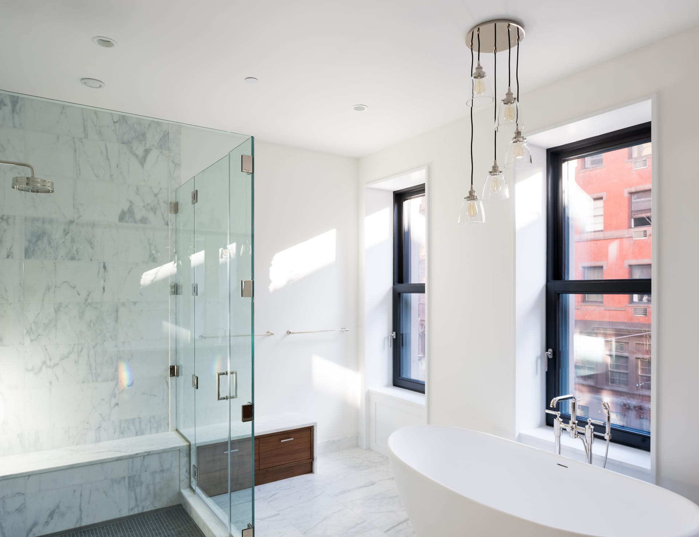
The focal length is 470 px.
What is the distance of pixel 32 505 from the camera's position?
6.70 ft

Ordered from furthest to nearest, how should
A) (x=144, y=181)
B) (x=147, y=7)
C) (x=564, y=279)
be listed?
1. (x=564, y=279)
2. (x=144, y=181)
3. (x=147, y=7)

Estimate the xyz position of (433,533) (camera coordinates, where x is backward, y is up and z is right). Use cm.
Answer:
(-217, -122, 39)

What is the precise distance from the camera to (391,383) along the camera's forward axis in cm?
442

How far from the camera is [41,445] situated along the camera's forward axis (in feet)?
6.96

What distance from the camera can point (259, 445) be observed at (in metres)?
3.48

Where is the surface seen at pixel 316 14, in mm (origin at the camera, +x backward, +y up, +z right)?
(-2045, 1101, -145)

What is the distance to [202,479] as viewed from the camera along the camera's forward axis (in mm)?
2445

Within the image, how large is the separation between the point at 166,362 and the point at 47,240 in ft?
2.66

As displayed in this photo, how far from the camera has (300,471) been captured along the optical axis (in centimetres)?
364

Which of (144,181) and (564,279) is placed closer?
(144,181)

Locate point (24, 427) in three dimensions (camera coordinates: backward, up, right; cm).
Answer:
(-209, -71, -145)

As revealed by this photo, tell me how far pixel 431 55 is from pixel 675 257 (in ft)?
5.00

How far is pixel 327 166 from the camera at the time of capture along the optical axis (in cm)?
420

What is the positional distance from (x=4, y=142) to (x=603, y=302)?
321 cm

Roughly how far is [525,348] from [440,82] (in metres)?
1.70

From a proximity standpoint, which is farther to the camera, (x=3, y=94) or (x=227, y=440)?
(x=227, y=440)

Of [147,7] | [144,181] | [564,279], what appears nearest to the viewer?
[147,7]

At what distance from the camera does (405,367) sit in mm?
4332

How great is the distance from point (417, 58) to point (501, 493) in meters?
2.35

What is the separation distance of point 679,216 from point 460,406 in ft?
5.87

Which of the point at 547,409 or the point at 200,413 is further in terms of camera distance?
the point at 547,409

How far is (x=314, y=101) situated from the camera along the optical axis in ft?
9.89
